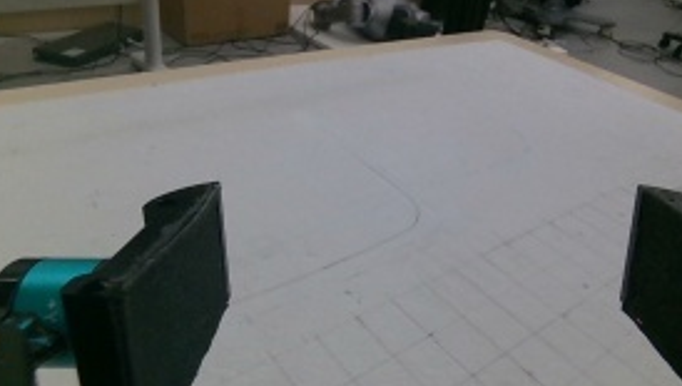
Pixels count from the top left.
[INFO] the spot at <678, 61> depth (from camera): 122 inches.
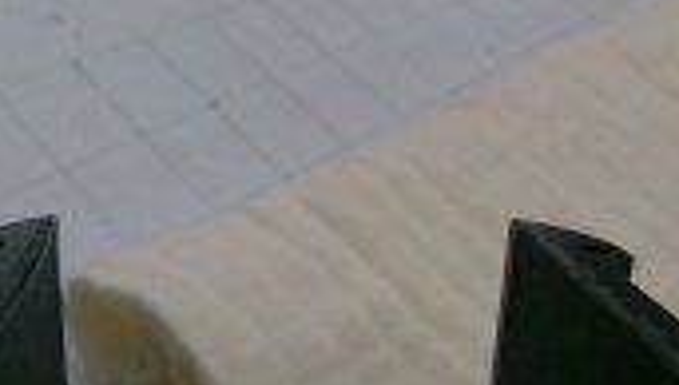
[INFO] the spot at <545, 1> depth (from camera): 11 inches.
